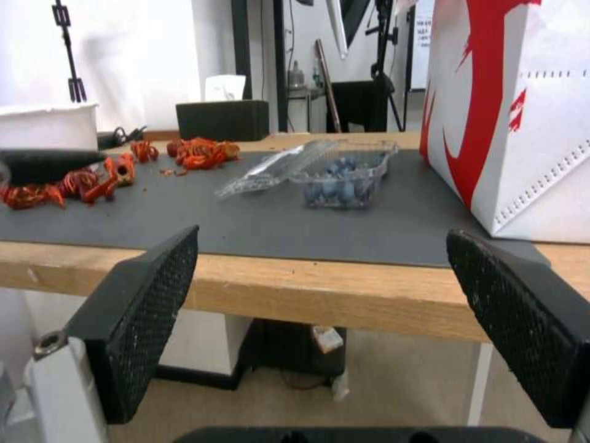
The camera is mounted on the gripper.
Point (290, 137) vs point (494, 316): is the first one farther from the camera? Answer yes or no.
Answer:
Yes.
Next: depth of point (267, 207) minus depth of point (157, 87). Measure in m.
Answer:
Approximately -0.522 m.
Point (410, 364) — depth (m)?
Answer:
Approximately 1.228 m.
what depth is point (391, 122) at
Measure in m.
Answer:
Approximately 2.373 m.
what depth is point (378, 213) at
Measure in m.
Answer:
Approximately 0.305 m.
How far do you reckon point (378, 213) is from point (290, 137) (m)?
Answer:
Approximately 0.525 m.
